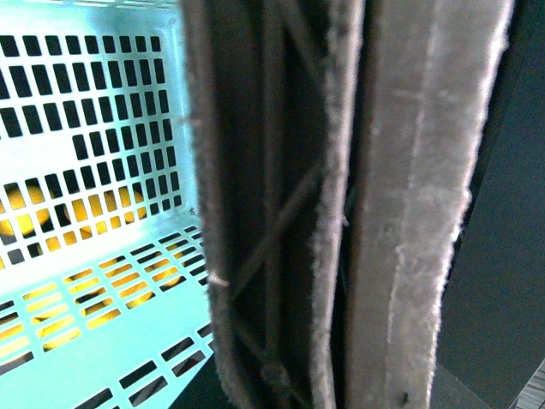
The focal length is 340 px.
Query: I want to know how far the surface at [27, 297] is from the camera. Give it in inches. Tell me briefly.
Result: In this image, the depth of the surface at [27, 297] is roughly 10.7 inches.
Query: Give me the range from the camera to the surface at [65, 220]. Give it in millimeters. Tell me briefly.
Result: Seen from the camera, the surface at [65, 220] lies at a depth of 293 millimeters.
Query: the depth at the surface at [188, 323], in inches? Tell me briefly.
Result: The estimated depth of the surface at [188, 323] from the camera is 10.2 inches.
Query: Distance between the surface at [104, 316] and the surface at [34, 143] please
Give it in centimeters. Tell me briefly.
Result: The straight-line distance between the surface at [104, 316] and the surface at [34, 143] is 14.2 centimeters.
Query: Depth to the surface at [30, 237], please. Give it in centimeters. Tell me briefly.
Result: The estimated depth of the surface at [30, 237] from the camera is 27.7 centimeters.
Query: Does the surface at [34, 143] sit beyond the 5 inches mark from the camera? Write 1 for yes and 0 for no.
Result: 1
